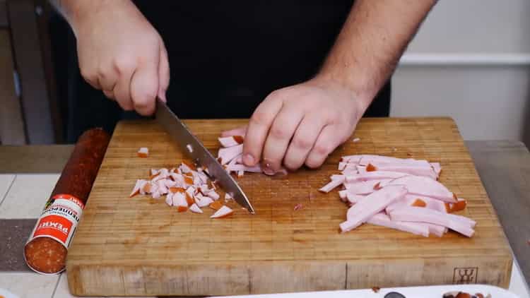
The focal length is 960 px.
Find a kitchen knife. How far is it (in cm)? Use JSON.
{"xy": [199, 152], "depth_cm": 101.9}
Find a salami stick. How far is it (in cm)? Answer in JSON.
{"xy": [65, 205], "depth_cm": 97.0}
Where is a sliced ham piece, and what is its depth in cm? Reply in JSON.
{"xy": [434, 219], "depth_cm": 91.5}
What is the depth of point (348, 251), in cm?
89.8
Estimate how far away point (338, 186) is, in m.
0.99
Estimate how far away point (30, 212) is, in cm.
102.7
